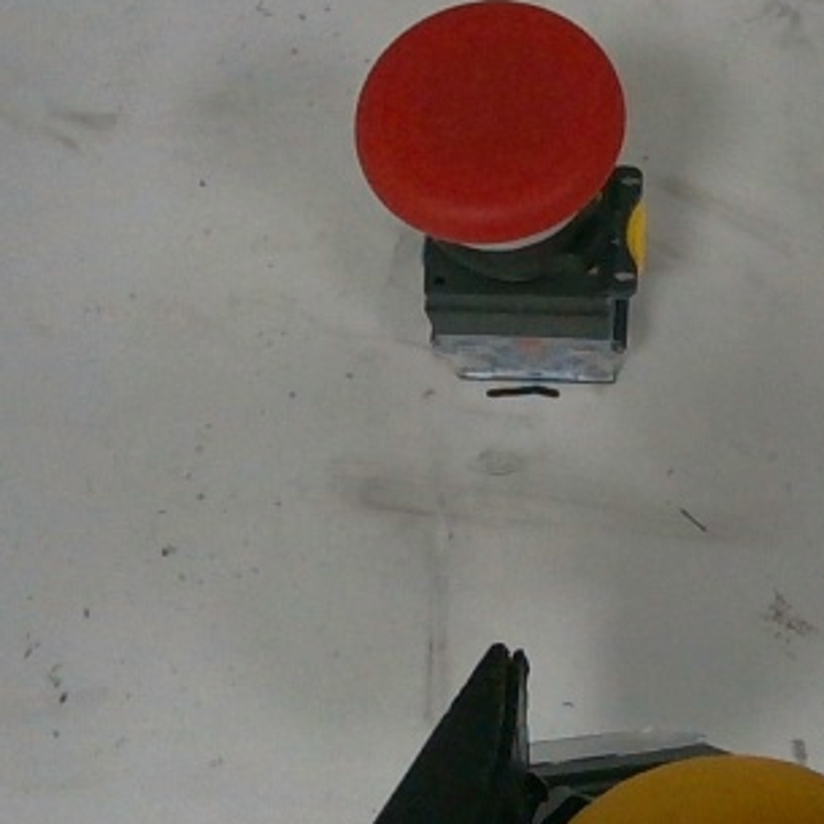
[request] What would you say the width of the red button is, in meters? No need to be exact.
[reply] 0.04
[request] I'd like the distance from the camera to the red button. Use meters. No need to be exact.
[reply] 0.15
